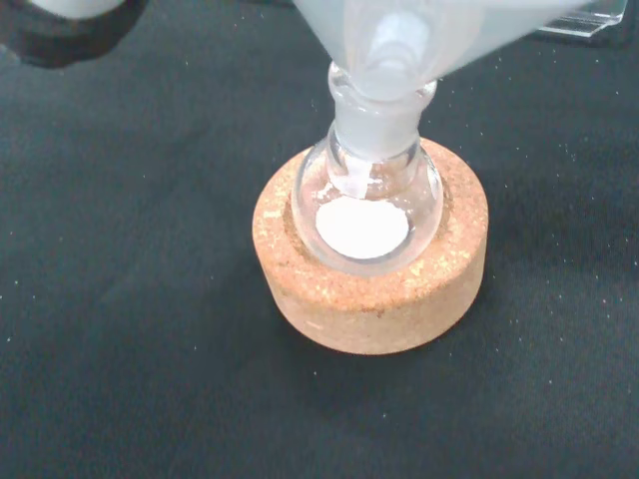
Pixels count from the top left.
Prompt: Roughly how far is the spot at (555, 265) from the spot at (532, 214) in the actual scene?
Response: approx. 2.5 cm

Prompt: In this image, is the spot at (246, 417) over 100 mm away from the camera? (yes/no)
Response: yes

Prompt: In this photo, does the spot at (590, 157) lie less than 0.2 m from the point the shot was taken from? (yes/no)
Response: no

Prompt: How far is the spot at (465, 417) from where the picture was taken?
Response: approx. 18.7 cm

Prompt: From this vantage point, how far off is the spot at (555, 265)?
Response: approx. 21.6 cm

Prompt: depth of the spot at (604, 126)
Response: approx. 25.5 cm

